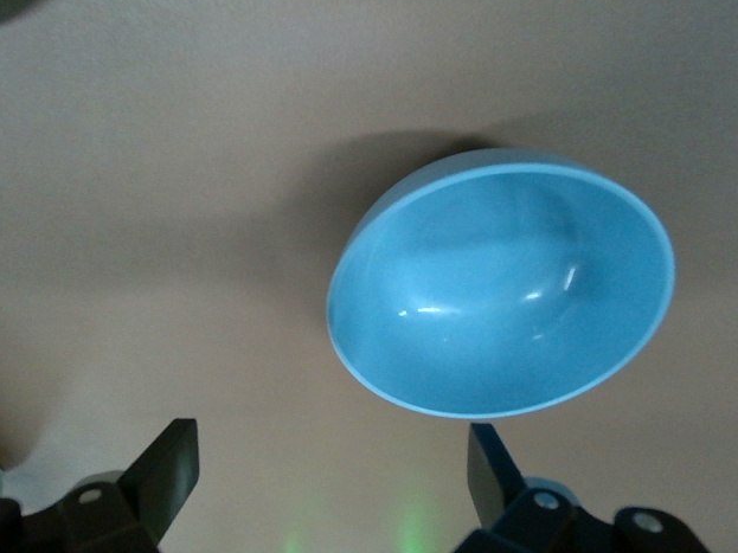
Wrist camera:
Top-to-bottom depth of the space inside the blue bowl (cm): 4.4cm
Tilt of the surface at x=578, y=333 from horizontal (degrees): 62°
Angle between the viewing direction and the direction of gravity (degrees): 38°
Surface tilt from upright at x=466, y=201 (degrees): 83°
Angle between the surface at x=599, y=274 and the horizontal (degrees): 66°
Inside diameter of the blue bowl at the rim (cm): 12.9cm
